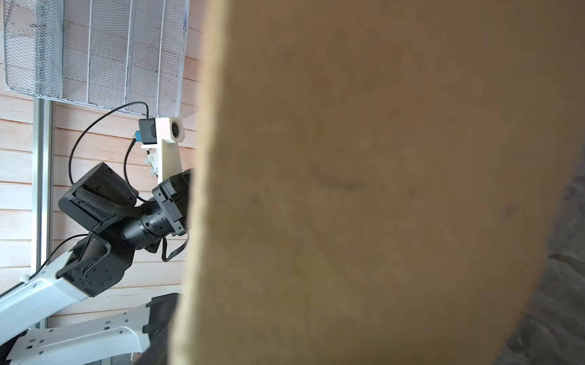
Query: How far would I have to move to get from pixel column 66, row 73 to pixel column 118, row 213 in a straight line, in metres?
Result: 0.468
Query: Find out if pixel column 66, row 73 is farther than 1 m from the camera
Result: no
Query: Tell me if pixel column 118, row 213 is beyond 0.4 m from the camera.
Result: no
Query: I need to know if pixel column 75, row 90 is closer than 0.33 m to the camera.
Result: no
Query: Say which is more distant from the camera: pixel column 156, row 305 or pixel column 128, row 9.
Result: pixel column 128, row 9
Query: What's the z-distance of pixel column 146, row 279 from the camera, in metres?
Result: 0.689
Query: Give me the depth of pixel column 148, row 40. In metres, please.
Result: 0.536
Query: Measure how far pixel column 156, row 305 and pixel column 128, row 9 are from each other. In metres, please.
Result: 0.614
